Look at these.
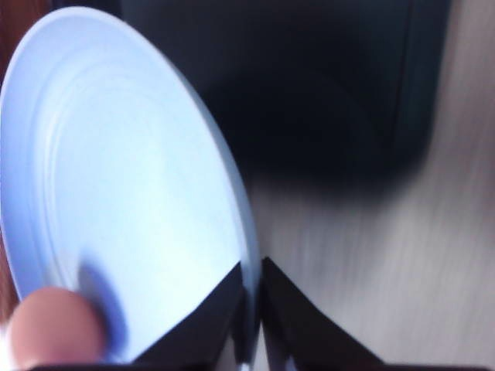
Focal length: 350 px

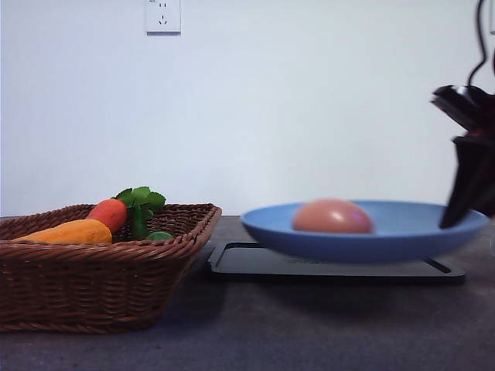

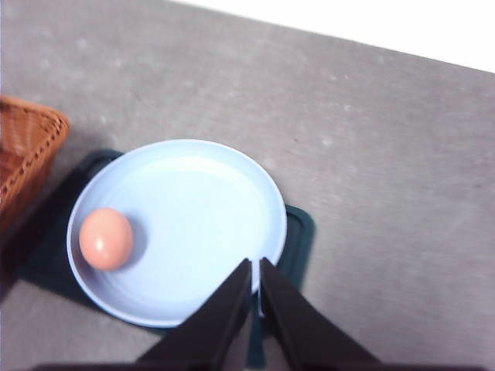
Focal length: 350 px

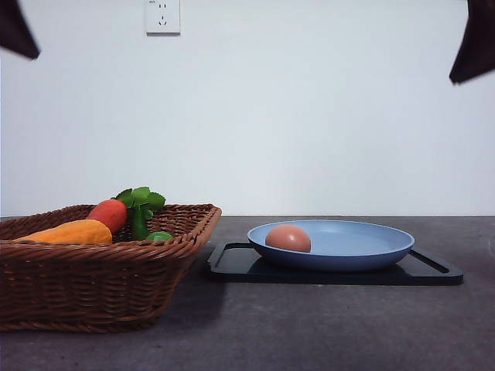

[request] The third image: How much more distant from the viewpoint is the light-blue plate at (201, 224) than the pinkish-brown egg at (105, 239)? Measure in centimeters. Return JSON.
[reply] {"estimate_cm": 5.9}
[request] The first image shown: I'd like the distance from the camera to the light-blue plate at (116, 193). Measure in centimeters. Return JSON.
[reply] {"estimate_cm": 17.3}
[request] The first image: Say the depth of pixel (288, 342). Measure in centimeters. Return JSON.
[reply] {"estimate_cm": 7.2}
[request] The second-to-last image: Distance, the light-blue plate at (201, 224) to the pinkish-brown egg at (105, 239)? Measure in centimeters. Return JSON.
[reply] {"estimate_cm": 9.3}
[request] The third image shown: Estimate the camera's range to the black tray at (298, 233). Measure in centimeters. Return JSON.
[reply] {"estimate_cm": 36.1}
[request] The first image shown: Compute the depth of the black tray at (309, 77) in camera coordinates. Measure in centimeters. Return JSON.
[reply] {"estimate_cm": 15.7}
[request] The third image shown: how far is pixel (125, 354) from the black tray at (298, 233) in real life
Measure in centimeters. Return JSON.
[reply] {"estimate_cm": 18.9}
